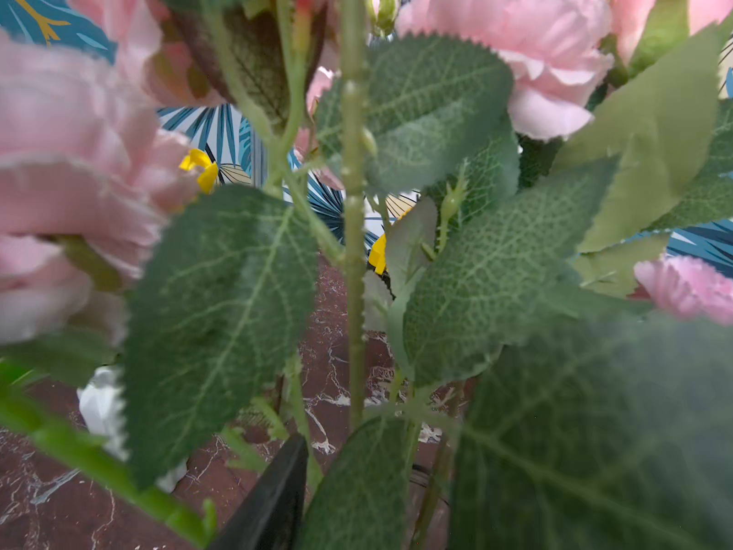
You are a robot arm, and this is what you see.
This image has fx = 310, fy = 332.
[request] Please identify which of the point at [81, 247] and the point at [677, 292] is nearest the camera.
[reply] The point at [81, 247]
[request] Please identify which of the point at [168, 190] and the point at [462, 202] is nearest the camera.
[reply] The point at [168, 190]
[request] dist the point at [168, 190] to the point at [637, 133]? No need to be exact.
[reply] Approximately 142 mm
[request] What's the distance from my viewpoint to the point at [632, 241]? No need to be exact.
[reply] Approximately 107 mm
